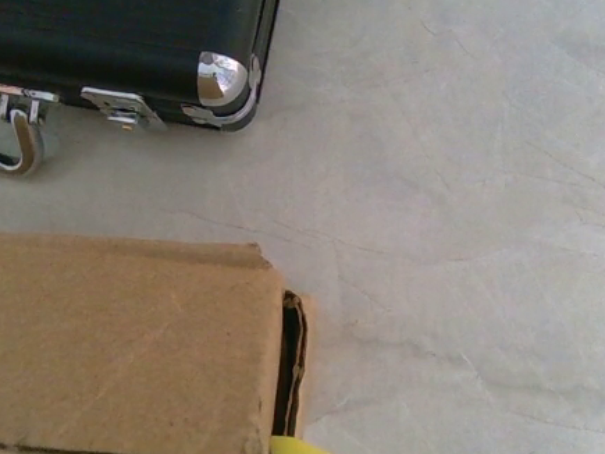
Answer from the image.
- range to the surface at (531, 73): 260 millimetres
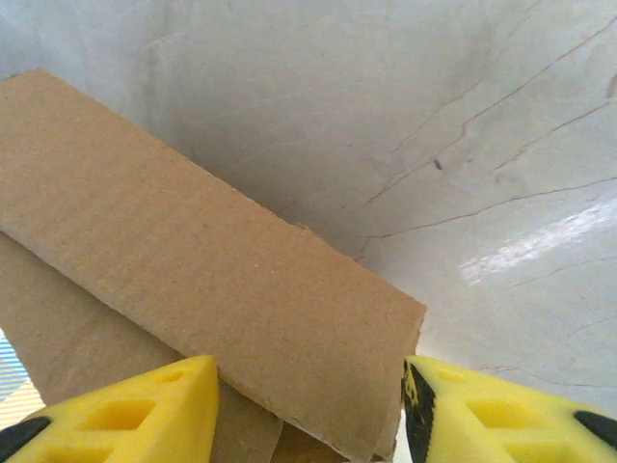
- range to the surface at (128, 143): 120 millimetres
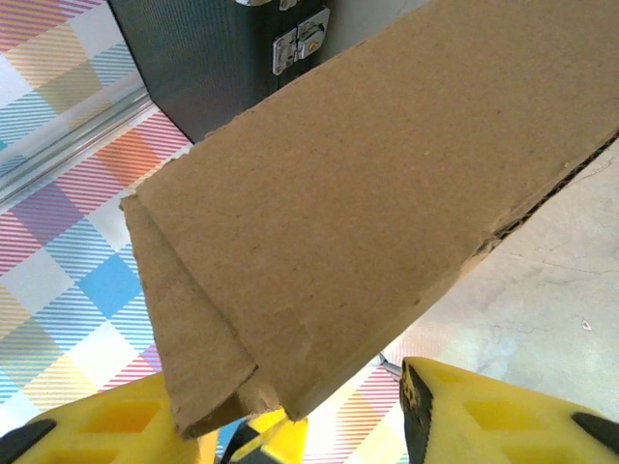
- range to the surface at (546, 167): 81 millimetres
